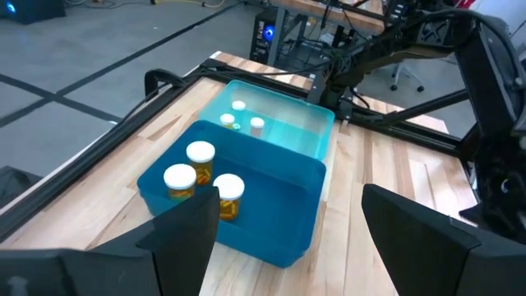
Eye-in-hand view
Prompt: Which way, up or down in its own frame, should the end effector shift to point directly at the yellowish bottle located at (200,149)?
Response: To aim directly at the yellowish bottle located at (200,149), the end effector must shift, in its own frame, down.

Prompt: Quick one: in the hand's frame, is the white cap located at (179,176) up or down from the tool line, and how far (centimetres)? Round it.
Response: The up/down offset of the white cap located at (179,176) from the tool axis, in the gripper frame, is 11 cm down.

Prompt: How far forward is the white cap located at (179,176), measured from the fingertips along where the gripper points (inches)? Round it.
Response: Along the gripper's pointing direction, the white cap located at (179,176) lies ahead of the fingertips by 10 in.

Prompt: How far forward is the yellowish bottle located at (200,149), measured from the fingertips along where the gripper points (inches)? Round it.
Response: Along the gripper's pointing direction, the yellowish bottle located at (200,149) lies ahead of the fingertips by 13 in.

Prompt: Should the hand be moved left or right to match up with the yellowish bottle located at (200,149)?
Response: Horizontally, the yellowish bottle located at (200,149) is offset from the gripper to the left.

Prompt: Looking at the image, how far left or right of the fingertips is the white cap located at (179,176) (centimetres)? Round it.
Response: The lateral shift required before the jaws line up with the white cap located at (179,176) is 14 cm left.

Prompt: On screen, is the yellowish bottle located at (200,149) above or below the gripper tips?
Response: In the picture, the yellowish bottle located at (200,149) is above the gripper tips.

